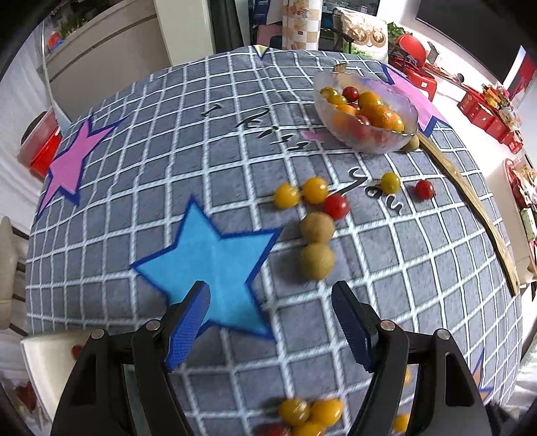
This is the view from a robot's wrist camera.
Operator: Tell me the width of the rough brownish-yellow round fruit at [318, 227] in the real world. Report lengths in m. Just the number.
Robot: 0.026
Operator: Depth to the rough brownish-yellow round fruit at [318, 227], please. Report lengths in m. Just the number.
Robot: 0.146
